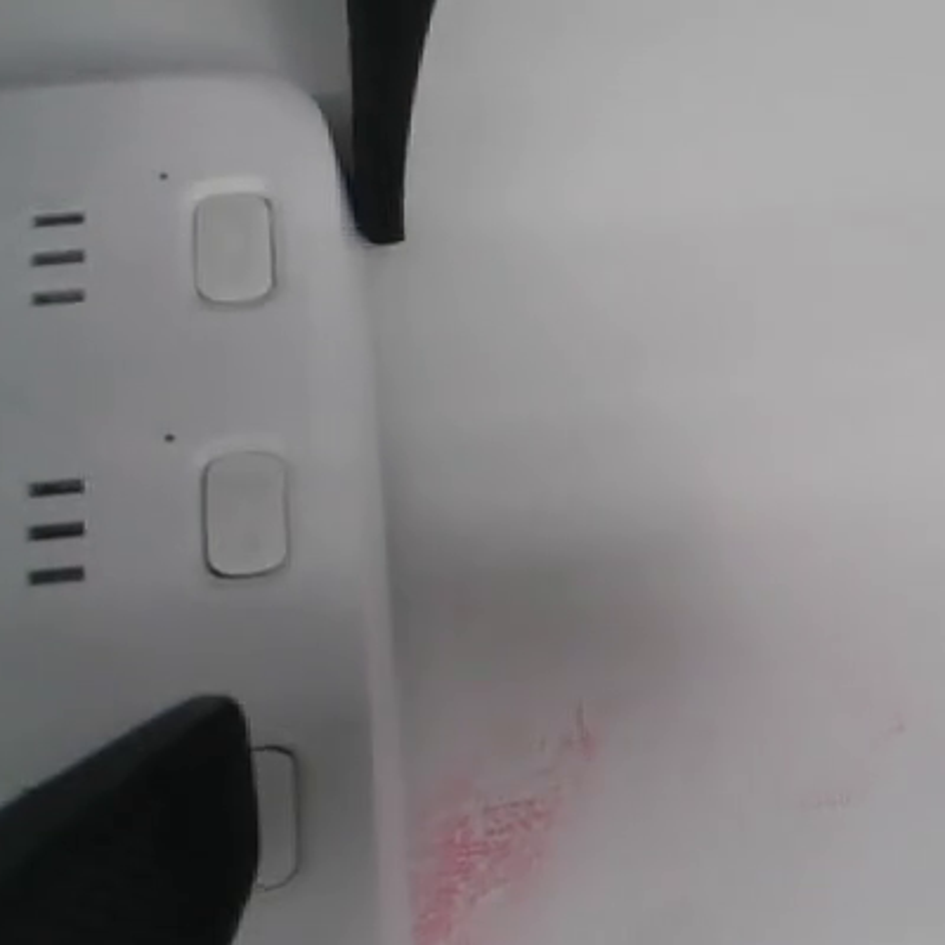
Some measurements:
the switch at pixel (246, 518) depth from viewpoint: 165mm.
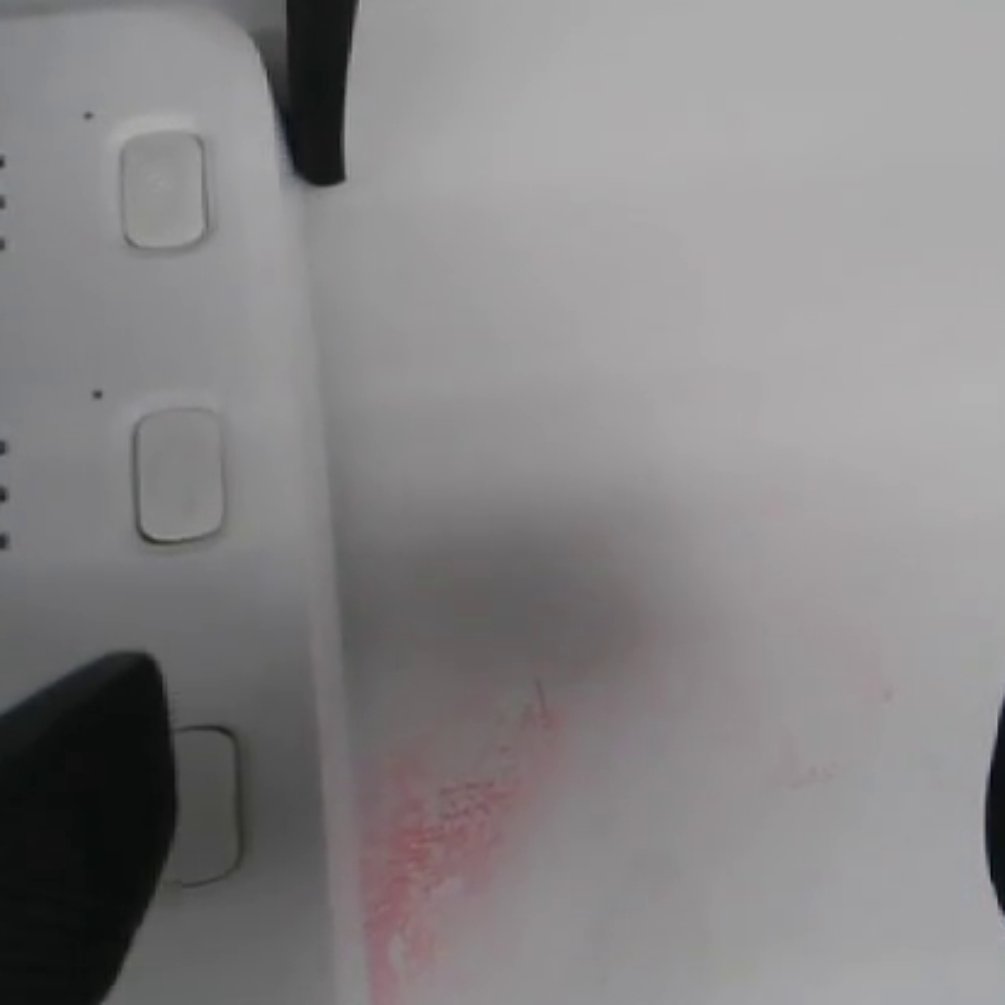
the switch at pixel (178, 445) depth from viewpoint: 159mm.
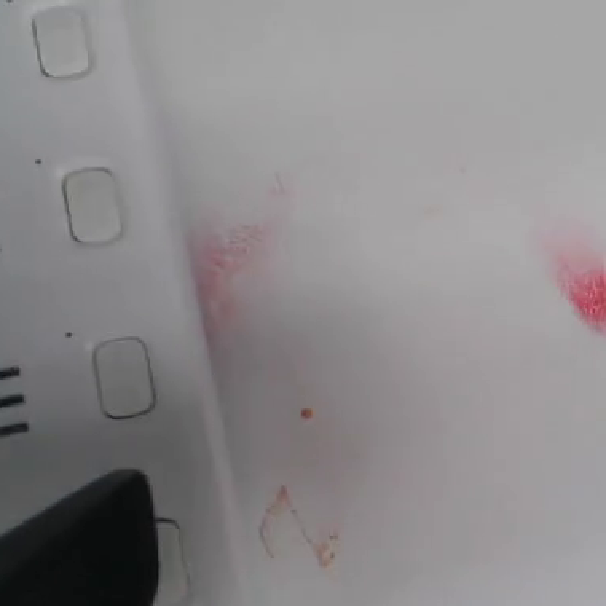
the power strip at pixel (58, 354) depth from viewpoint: 179mm.
